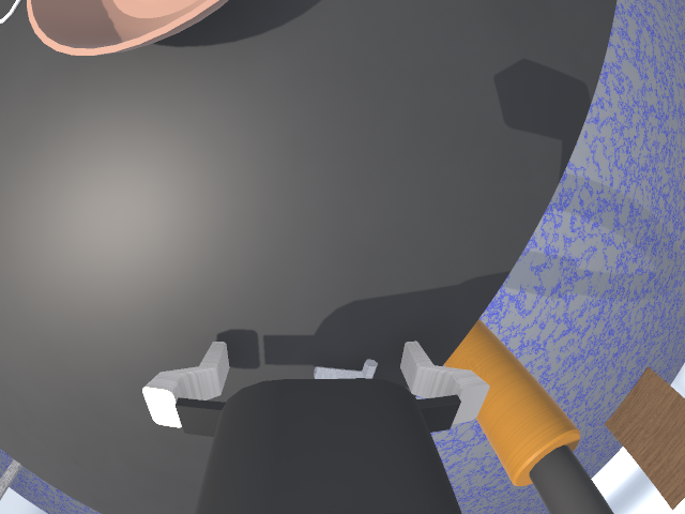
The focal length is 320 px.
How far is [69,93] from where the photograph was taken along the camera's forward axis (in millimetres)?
104

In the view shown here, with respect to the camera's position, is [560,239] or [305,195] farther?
[560,239]

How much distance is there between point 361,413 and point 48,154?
19.8 cm

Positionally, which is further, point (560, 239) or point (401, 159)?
point (560, 239)

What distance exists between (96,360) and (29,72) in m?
0.19

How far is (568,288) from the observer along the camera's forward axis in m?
1.16

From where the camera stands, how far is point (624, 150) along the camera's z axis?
39.11 inches

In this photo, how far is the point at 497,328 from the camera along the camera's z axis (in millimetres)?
1151

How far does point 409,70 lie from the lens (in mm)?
129

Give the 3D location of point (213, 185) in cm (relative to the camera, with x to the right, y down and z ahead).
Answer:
(-5.9, -3.3, 13.4)

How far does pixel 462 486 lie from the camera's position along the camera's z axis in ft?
5.19

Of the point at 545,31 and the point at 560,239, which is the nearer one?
the point at 545,31

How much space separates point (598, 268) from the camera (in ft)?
3.80

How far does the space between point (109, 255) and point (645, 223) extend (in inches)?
80.44

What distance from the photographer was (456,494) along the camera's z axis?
161.1 cm

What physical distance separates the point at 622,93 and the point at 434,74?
1616 mm

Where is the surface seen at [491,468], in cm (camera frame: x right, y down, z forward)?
(99.9, 133.1, 155.7)
